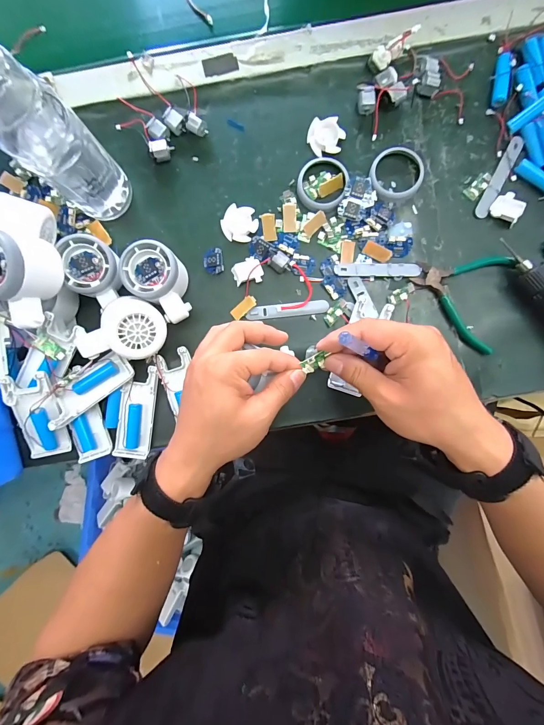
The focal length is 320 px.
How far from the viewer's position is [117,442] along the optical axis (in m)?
0.367

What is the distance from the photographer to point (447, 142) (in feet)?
1.196

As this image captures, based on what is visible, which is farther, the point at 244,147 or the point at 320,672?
the point at 244,147

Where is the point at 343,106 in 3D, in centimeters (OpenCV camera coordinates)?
(8.2, -29.3, 36.8)

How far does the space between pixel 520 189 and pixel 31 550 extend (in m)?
1.633

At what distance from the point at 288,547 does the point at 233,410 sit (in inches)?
7.33

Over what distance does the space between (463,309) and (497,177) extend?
0.497ft

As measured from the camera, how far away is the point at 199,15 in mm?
372

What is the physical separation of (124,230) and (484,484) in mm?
441

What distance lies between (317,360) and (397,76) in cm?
33.5

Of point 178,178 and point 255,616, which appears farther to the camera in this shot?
point 178,178

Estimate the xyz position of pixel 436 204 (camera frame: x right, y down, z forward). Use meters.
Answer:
(0.187, -0.180, 0.366)

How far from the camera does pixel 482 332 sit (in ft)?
1.208

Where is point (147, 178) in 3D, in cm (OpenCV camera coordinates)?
(-14.6, -21.6, 37.7)

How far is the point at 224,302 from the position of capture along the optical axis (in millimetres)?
376

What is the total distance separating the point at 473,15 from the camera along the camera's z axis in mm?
351

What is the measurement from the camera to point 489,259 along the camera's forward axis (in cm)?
35.6

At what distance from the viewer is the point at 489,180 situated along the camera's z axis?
36.2 centimetres

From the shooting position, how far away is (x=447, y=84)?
0.363 m

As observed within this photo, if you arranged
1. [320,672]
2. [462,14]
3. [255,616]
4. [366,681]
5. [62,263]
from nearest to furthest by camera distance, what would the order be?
[366,681] < [320,672] < [255,616] < [62,263] < [462,14]

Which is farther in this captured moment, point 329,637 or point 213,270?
point 213,270

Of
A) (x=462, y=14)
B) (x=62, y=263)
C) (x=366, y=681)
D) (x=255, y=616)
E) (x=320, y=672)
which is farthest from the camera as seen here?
(x=462, y=14)

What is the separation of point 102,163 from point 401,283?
0.335 m
